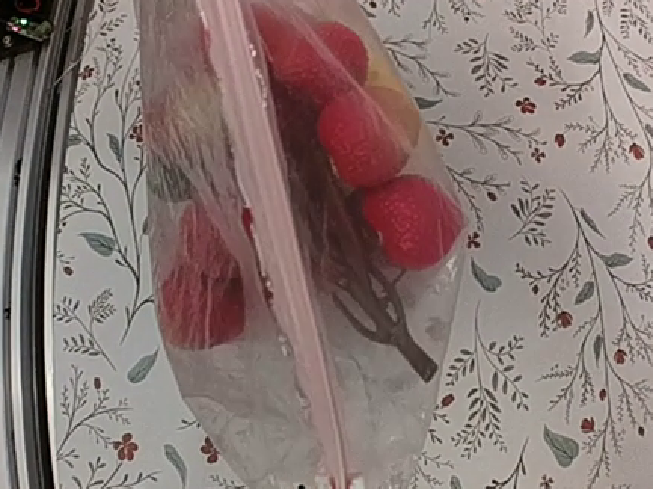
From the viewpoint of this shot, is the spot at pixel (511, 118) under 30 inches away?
yes
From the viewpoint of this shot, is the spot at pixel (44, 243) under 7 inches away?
no
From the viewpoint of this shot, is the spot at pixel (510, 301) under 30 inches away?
yes
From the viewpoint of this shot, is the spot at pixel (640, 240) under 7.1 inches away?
no
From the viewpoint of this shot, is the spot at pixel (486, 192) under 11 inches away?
no
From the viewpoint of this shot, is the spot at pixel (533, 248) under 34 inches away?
yes
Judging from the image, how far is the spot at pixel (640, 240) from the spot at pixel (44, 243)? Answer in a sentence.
Measured point to point, the spot at pixel (640, 240) and the spot at pixel (44, 243) are 18.5 inches apart.
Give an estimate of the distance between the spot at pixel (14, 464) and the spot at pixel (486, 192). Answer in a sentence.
A straight line from the spot at pixel (14, 464) to the spot at pixel (486, 192) would be 16.1 inches long.
